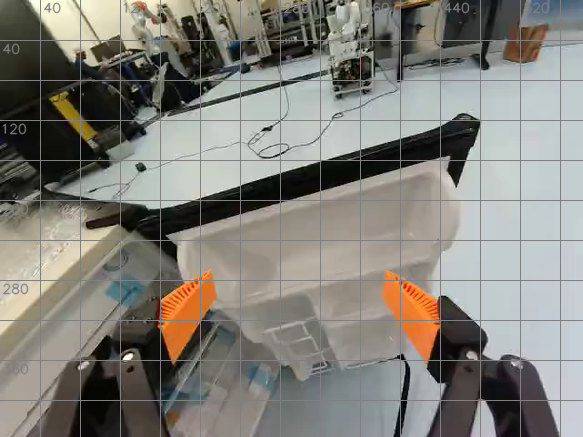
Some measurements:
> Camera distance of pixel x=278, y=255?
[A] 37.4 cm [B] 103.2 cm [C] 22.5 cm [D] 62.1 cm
[A] 37.4 cm
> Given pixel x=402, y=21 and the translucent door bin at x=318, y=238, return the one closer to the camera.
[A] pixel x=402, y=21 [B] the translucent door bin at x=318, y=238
[B] the translucent door bin at x=318, y=238
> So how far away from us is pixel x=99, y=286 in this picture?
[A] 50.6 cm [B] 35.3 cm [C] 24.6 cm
[B] 35.3 cm
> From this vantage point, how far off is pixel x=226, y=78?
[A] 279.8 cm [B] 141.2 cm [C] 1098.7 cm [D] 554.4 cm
[D] 554.4 cm
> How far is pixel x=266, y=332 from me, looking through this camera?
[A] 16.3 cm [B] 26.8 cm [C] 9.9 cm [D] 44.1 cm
[D] 44.1 cm
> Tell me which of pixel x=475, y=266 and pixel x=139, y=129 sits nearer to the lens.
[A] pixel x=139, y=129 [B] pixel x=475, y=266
[B] pixel x=475, y=266
